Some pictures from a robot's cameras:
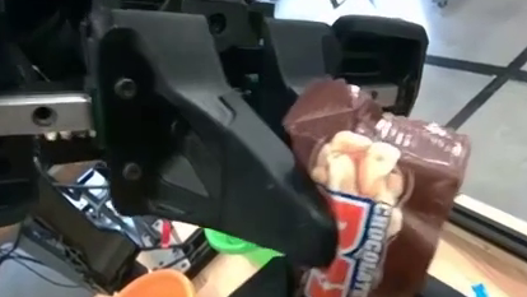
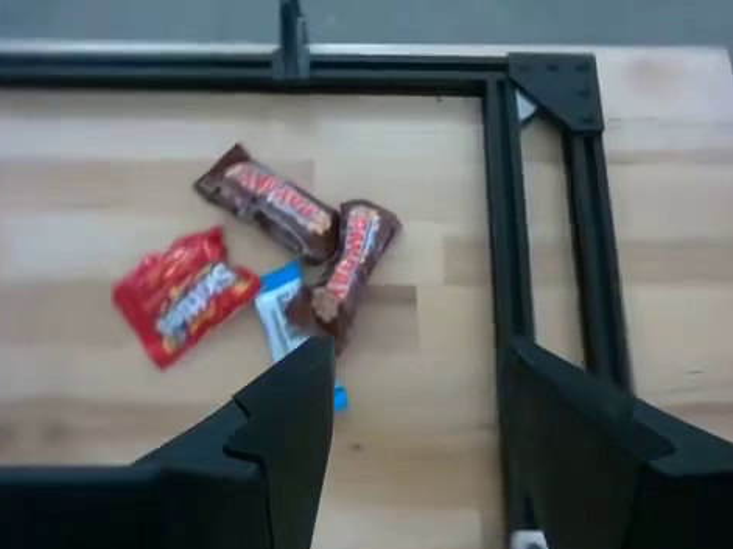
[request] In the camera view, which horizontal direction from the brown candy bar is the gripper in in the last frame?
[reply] Right.
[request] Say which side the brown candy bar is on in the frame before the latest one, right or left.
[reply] Right.
